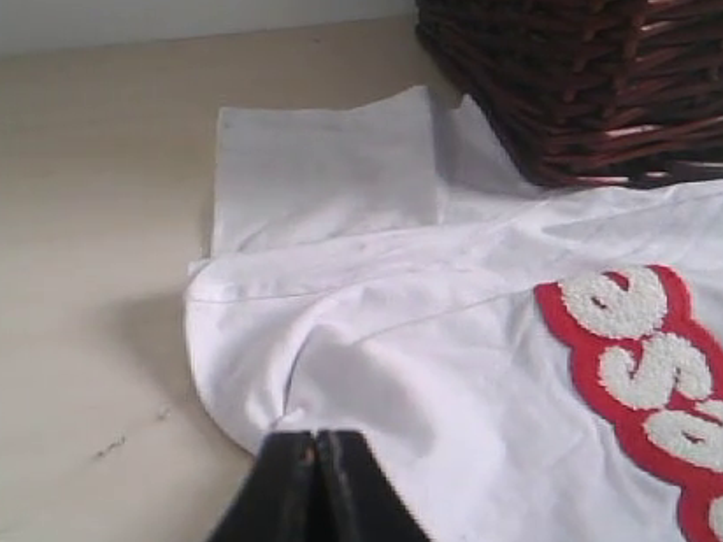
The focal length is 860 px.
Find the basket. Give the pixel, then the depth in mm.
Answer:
[662,7], 406 mm

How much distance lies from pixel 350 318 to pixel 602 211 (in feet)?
0.540

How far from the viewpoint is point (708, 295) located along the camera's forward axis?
404 mm

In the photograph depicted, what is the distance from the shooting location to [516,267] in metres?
0.427

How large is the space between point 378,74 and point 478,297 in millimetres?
228

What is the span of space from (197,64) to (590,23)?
0.276 m

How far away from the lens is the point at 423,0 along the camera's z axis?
59.5 cm

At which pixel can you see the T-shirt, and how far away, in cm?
(486,358), 37.3 cm

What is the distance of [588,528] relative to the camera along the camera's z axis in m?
0.320

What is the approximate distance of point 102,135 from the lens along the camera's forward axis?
513mm

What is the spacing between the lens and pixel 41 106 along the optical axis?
0.537 m

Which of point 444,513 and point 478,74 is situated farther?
point 478,74

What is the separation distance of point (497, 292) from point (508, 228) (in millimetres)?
52

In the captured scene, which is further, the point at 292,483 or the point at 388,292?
the point at 388,292

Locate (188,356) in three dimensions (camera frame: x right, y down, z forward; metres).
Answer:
(-0.074, 0.037, 0.367)

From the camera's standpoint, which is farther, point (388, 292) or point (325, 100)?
point (325, 100)

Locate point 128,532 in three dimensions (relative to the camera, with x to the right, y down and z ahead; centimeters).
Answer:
(-8.5, 9.6, 31.4)

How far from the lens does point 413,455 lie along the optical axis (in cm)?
32.2

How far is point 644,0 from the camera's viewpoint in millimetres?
402

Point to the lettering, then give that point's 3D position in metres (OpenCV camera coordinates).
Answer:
[706,428], at (0.136, 0.062, 0.354)
